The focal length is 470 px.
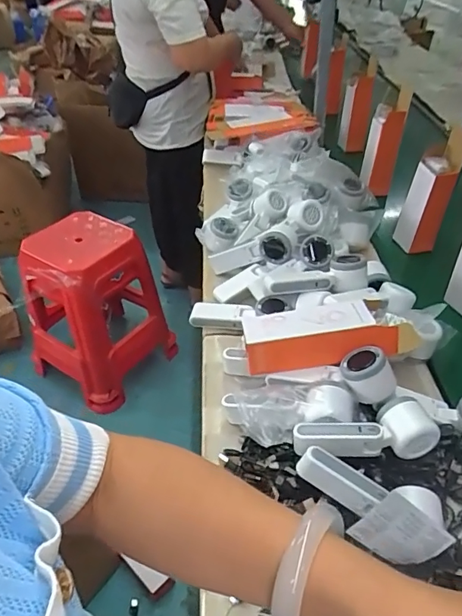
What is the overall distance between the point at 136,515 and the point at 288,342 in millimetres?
359

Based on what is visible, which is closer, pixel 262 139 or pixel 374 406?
pixel 374 406

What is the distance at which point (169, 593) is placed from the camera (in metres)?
1.127

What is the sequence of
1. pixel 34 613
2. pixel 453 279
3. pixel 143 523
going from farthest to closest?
pixel 453 279
pixel 143 523
pixel 34 613

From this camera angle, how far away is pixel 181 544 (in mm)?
289

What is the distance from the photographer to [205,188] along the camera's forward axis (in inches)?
48.09

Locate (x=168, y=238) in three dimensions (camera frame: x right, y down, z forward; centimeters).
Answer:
(-23.1, -26.0, 176.3)

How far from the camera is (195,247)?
1.664 metres

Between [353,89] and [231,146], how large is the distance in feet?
1.075

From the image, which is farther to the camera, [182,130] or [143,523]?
[182,130]

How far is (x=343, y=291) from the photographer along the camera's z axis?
74.3cm

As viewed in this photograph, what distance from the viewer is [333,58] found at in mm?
1208

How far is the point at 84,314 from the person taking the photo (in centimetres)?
132.8

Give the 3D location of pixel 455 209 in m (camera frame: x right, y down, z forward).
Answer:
(0.655, -0.288, 1.386)

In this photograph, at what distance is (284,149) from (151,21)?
0.517 meters

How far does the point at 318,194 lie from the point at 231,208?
18.9 cm

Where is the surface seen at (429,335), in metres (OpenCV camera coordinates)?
(0.286, 0.039, 0.683)

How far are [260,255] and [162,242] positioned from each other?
40.35 inches

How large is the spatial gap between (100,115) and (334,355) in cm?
227.6

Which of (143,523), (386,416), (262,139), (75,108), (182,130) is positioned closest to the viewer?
(143,523)

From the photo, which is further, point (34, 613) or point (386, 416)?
point (386, 416)

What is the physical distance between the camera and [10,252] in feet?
6.695

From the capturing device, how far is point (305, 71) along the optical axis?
2.020m
